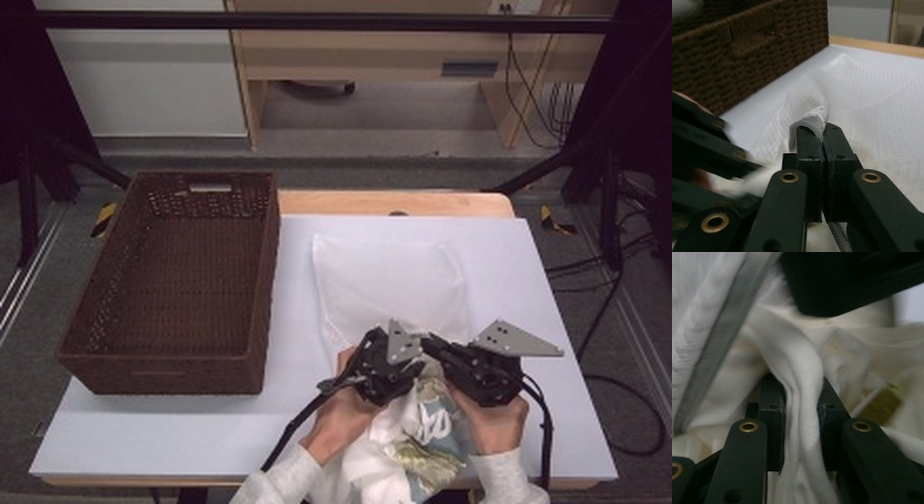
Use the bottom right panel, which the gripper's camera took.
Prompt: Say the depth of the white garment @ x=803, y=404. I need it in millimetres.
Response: Approximately 82 mm

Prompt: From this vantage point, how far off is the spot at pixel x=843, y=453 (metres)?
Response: Approximately 0.075 m

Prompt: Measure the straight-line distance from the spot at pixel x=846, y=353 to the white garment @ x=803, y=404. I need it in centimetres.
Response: Approximately 5.7 cm

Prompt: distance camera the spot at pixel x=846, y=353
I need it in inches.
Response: Approximately 5.0 in

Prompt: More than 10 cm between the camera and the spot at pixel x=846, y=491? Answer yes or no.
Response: No

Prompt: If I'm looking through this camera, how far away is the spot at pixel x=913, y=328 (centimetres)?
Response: Approximately 13.5 cm

